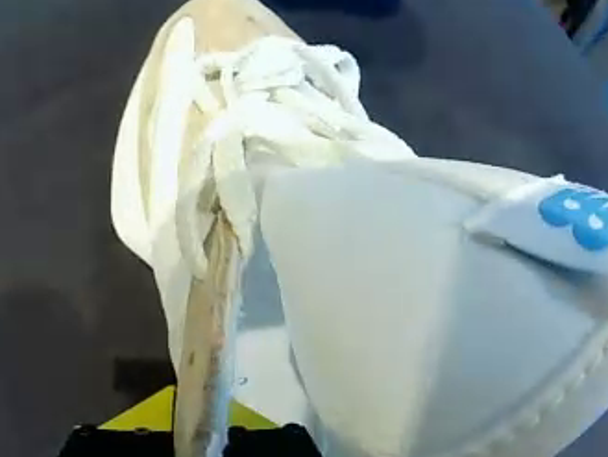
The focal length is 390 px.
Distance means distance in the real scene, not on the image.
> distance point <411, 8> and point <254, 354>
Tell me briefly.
Estimated: 26.5 cm.
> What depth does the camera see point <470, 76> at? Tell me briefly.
That's 25.0 cm.
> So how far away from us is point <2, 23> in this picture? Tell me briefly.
22.7 cm from the camera.
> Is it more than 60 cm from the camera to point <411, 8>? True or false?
False.
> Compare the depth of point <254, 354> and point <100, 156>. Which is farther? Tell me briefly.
Point <100, 156> lies farther out.
